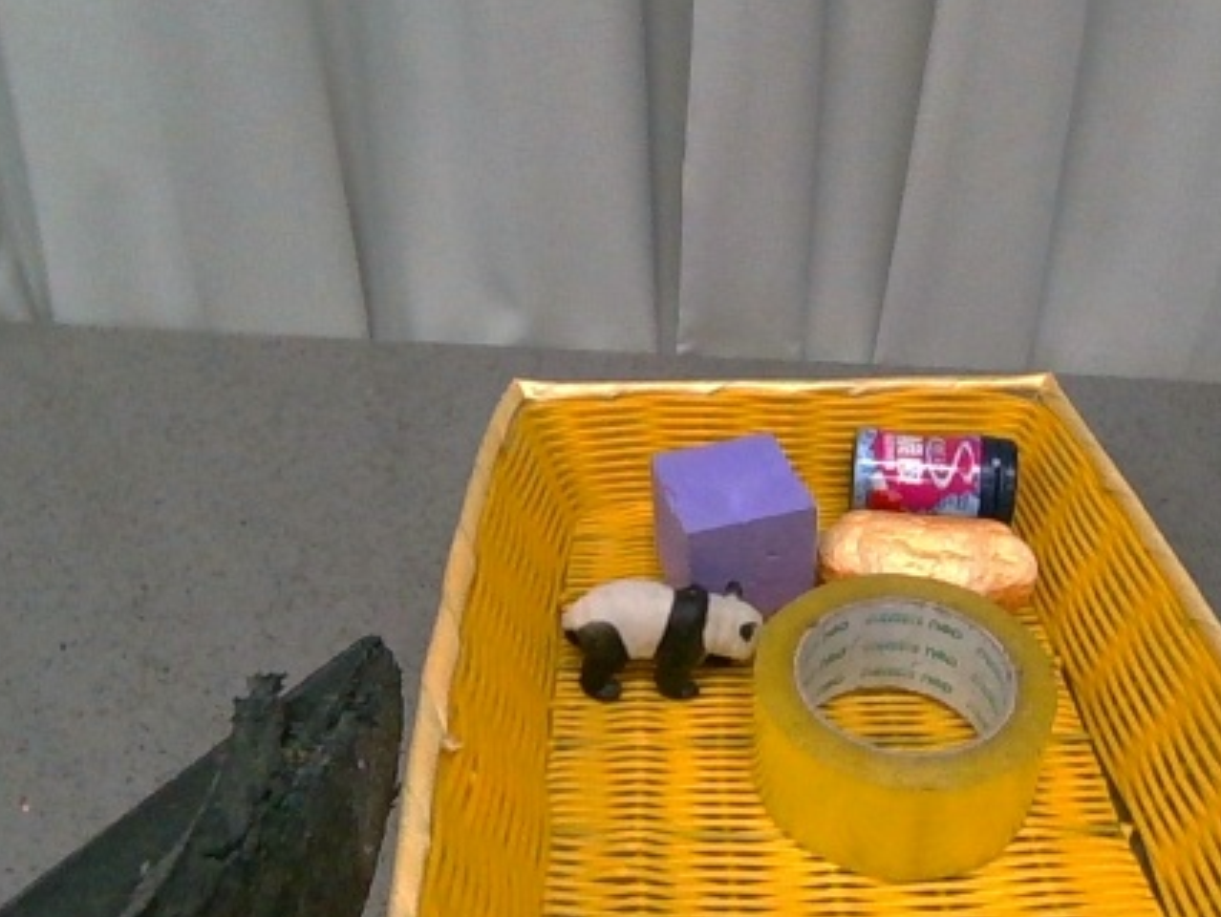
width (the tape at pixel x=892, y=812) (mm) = 103
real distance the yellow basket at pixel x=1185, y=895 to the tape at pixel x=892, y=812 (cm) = 10.8
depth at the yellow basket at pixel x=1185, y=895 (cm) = 39.2
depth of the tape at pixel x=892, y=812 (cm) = 38.1
